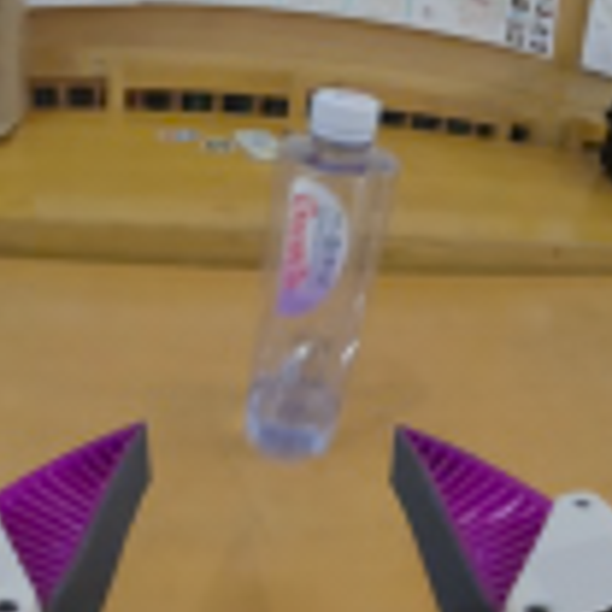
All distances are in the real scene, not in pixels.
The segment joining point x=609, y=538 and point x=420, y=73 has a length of 97.6 centimeters.
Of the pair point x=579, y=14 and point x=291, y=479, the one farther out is point x=579, y=14.
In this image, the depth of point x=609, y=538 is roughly 8.6 centimeters.
